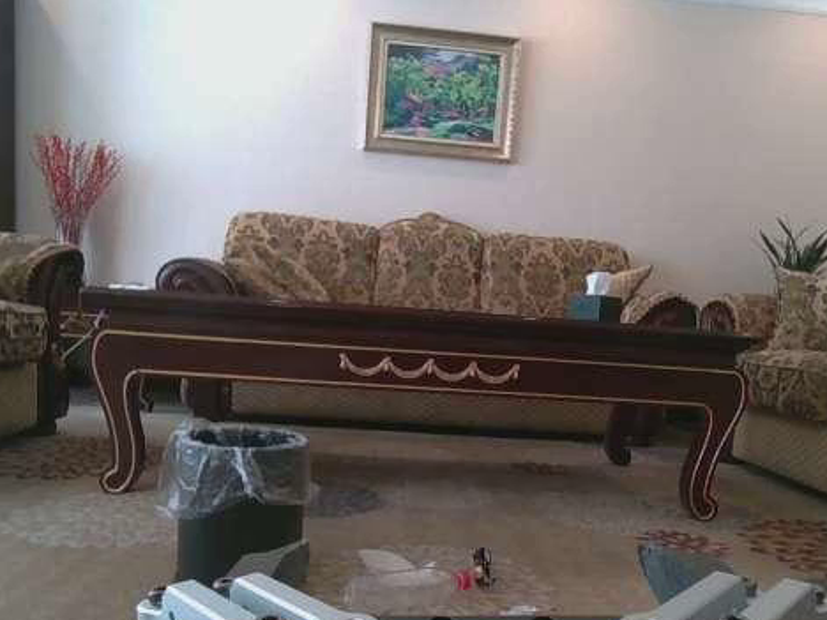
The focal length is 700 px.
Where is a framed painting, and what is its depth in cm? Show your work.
Pixel: (440, 83)
Endpoints: (370, 86), (514, 98)
Size in the image = √((514 − 370)² + (98 − 86)²) = 144 px
True size ≈ 76.7 cm
Distance = focal length × true size ÷ size in the image = 700 × 76.7 ÷ 144 = 372.8 cm
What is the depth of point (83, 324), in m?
2.670
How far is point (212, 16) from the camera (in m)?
3.536
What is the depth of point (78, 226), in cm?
345.7
